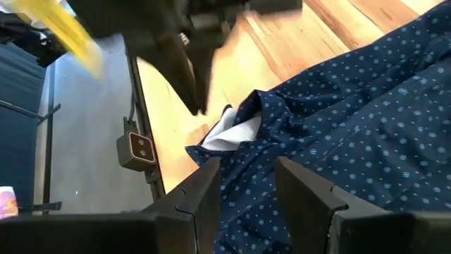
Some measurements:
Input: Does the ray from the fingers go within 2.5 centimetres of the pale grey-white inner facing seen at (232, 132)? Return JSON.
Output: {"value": false}
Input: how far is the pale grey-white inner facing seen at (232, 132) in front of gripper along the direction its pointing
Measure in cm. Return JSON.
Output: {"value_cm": 16.6}
